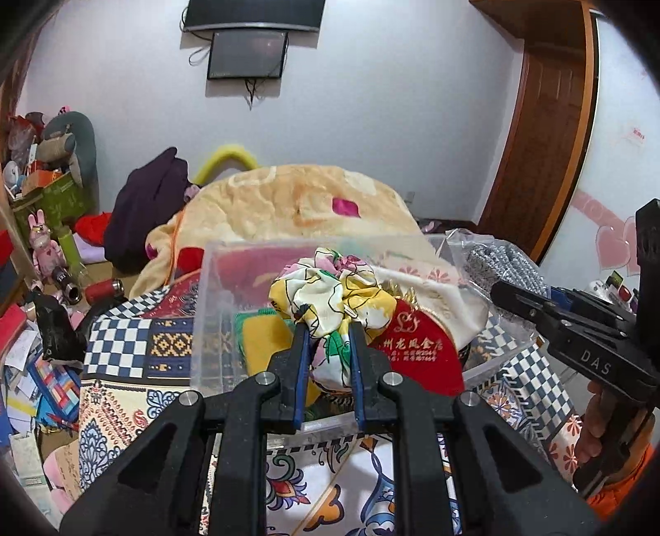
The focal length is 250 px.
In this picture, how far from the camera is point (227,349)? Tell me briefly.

193 millimetres, roughly.

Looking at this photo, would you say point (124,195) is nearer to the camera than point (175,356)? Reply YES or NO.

NO

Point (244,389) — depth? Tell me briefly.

That's 70 millimetres.

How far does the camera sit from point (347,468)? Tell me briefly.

140 millimetres or so.

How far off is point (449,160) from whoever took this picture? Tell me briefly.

I'd say 1718 millimetres.

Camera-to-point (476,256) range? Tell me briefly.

Looks like 186 millimetres.

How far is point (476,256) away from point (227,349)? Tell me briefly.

It comes to 222 millimetres.

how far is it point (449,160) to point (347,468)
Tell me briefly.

approx 2077 millimetres

